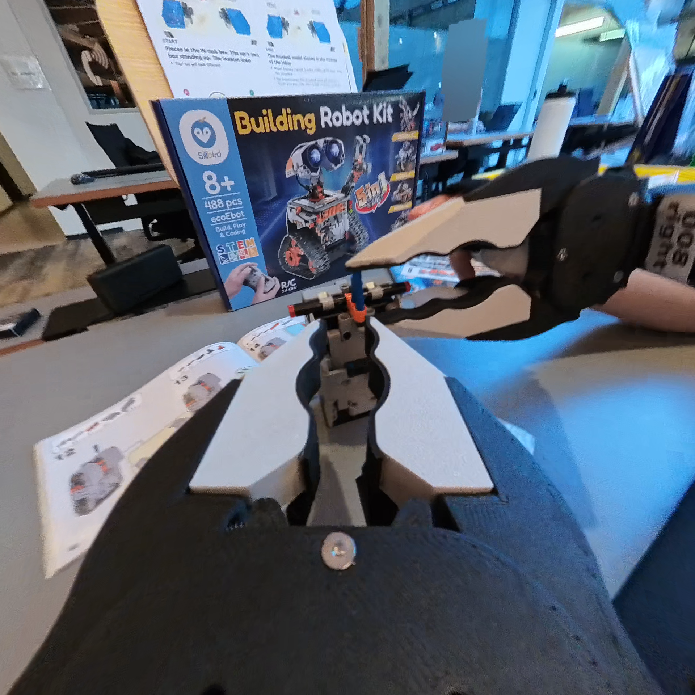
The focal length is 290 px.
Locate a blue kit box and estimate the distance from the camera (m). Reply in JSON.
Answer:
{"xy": [263, 188], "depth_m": 0.340}

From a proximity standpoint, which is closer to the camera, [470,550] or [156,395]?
[470,550]

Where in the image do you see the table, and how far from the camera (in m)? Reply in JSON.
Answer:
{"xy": [564, 413], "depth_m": 0.234}

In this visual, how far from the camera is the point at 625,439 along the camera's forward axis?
0.212 m

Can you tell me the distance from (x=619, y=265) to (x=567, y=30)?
26.092ft

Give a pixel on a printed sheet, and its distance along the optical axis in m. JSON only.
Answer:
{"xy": [244, 49], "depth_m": 0.385}

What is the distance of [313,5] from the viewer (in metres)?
0.426

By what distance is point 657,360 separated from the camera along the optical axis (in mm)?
274

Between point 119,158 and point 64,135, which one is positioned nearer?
point 119,158

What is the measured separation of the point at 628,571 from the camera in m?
0.153

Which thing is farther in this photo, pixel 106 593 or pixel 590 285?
pixel 590 285

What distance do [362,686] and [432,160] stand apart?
2398 mm

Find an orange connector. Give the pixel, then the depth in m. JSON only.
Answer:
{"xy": [351, 306], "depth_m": 0.169}

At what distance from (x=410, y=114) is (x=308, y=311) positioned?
0.372 m

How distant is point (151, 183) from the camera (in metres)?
1.299

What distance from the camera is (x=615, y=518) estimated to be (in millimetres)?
172

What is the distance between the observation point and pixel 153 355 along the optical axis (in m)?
0.334

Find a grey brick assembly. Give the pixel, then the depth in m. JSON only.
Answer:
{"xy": [348, 391], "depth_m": 0.205}

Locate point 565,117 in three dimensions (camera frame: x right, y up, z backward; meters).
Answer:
(0.547, 0.576, -0.731)

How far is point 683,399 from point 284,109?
1.499 feet

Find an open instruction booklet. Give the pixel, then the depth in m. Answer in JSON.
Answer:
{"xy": [131, 432], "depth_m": 0.244}

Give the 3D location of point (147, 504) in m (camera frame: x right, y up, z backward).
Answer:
(-0.042, -0.033, -0.061)

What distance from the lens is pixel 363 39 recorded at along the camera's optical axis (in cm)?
253.7
